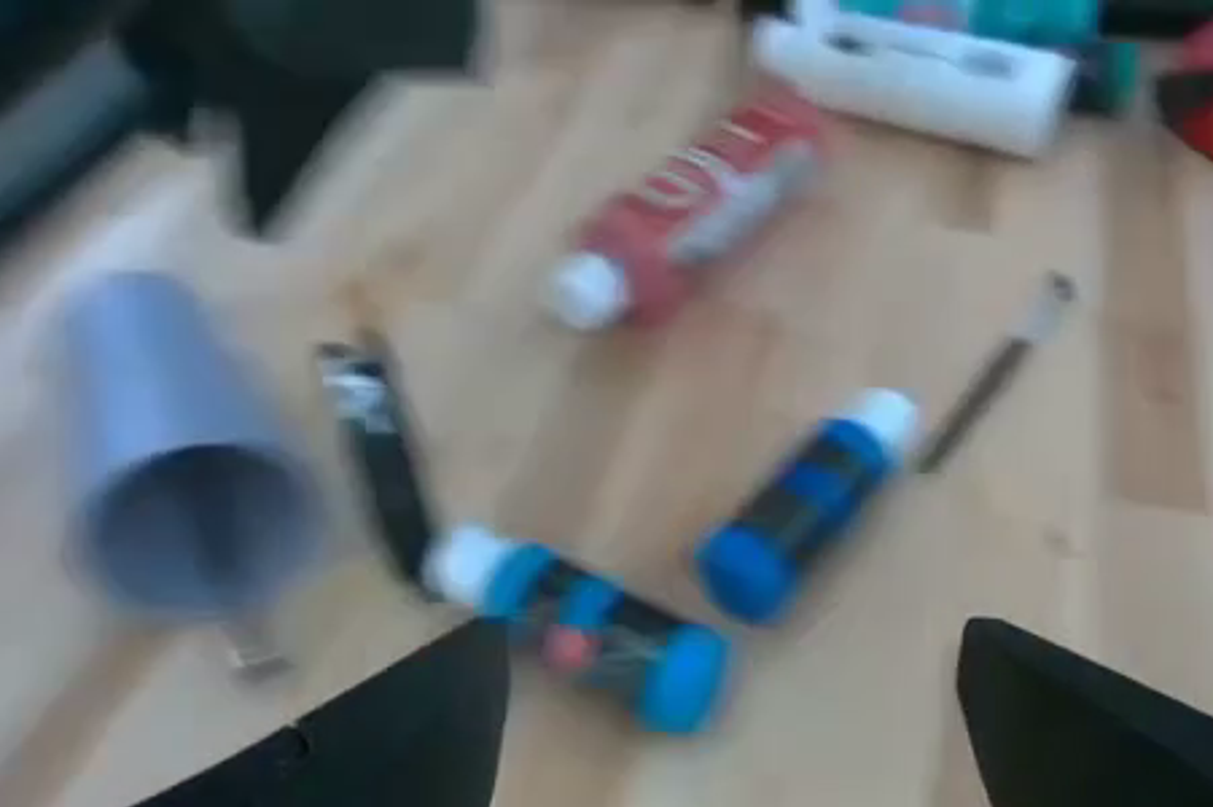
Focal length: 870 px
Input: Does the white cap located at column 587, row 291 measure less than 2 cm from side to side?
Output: no
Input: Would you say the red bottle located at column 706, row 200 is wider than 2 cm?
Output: yes
